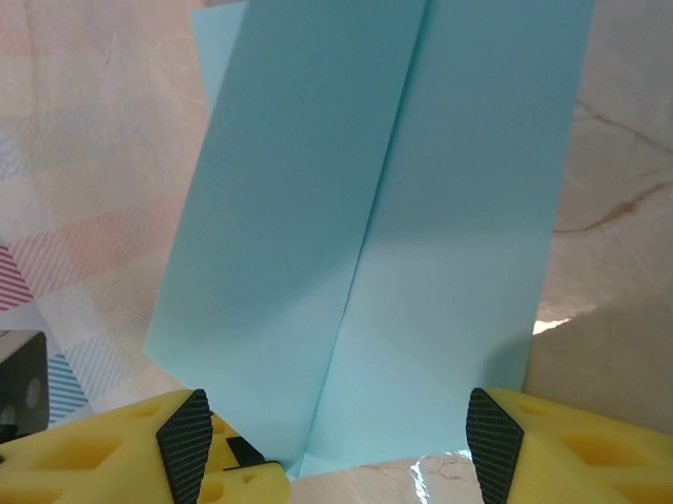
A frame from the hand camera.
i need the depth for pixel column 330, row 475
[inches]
6.5

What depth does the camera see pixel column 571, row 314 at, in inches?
3.0

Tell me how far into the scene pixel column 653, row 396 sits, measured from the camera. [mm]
72

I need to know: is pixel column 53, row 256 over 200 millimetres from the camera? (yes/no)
yes

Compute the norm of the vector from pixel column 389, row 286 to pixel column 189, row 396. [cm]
5.3

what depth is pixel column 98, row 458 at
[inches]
2.8

